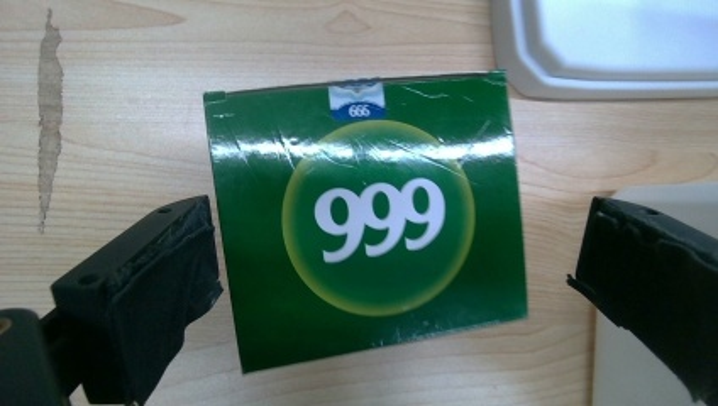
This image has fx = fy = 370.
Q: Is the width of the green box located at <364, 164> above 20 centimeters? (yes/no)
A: No
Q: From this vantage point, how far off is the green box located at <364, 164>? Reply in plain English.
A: In camera coordinates, the green box located at <364, 164> has a depth of 0.099 meters.
